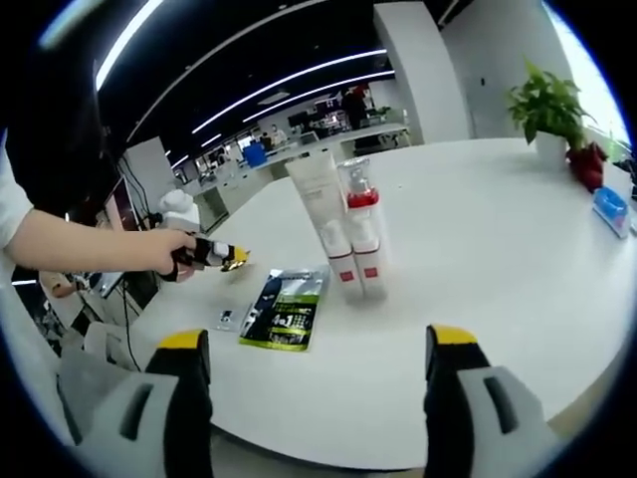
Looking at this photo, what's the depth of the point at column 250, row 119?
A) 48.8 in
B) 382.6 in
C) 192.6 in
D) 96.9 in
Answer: C
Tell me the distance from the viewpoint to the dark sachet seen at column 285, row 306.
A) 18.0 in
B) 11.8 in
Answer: B
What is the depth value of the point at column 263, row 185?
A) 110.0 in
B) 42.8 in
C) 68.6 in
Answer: A
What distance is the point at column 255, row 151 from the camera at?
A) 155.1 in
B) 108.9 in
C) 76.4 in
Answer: B
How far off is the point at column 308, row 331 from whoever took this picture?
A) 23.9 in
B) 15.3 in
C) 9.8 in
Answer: C
